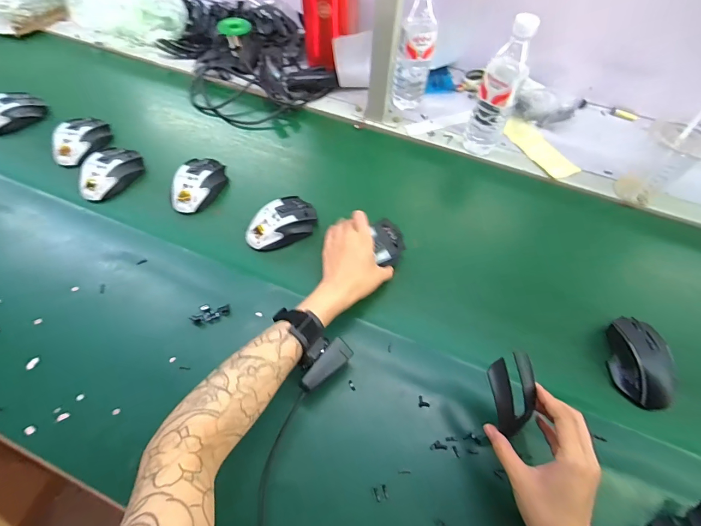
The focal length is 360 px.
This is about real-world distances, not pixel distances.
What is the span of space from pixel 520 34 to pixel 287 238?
1.525 ft

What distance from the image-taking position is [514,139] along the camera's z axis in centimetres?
73.7

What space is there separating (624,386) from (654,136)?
0.41 m

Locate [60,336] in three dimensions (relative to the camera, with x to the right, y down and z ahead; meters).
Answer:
(-0.382, 0.097, 0.472)

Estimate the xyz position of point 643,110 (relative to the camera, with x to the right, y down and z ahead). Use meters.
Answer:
(0.576, -0.299, 0.703)

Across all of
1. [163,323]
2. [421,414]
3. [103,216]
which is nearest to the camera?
[421,414]

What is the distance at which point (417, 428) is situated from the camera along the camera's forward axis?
0.43 metres

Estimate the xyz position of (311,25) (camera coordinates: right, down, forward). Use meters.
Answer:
(-0.081, -0.490, 0.739)

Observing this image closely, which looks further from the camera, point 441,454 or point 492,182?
point 492,182

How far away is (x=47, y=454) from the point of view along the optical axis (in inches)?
15.79

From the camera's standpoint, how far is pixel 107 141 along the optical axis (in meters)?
0.68

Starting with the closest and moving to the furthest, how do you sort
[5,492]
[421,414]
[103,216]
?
[421,414] → [103,216] → [5,492]

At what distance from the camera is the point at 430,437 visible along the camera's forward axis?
421 millimetres

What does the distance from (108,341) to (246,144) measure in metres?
0.42

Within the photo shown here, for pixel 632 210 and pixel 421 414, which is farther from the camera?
pixel 632 210

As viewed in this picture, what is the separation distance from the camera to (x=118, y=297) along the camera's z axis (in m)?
0.51

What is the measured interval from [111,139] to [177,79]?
0.670 feet

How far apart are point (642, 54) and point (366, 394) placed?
2.637 ft

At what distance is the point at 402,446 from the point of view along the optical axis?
0.42 m

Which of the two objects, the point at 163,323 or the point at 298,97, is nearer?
the point at 163,323

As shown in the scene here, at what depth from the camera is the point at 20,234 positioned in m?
0.56

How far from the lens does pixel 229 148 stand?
2.251 ft

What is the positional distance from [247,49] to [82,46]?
431 mm
